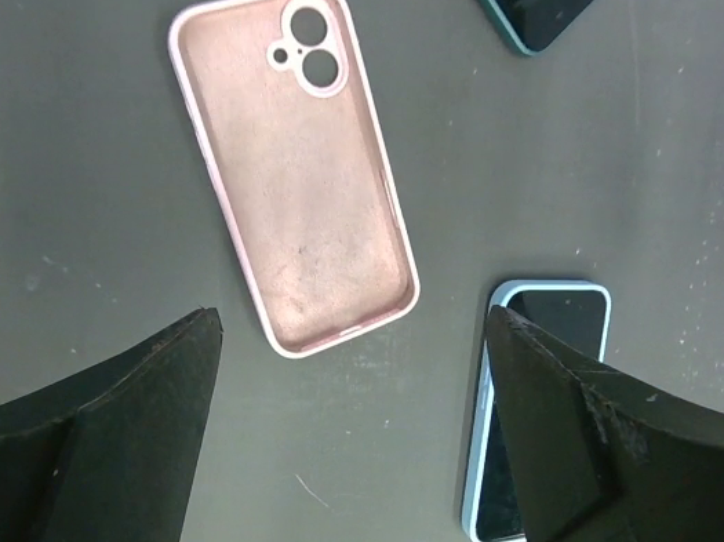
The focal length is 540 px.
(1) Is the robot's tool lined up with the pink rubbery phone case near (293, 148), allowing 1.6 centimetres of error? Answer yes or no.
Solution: No
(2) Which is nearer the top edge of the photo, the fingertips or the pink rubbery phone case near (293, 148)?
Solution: The pink rubbery phone case near (293, 148)
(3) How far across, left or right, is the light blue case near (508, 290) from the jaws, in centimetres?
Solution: 8.1 centimetres right
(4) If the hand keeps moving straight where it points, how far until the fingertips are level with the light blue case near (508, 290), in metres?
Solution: Approx. 0.084 metres
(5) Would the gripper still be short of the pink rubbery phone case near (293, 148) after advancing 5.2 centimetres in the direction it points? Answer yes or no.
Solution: Yes
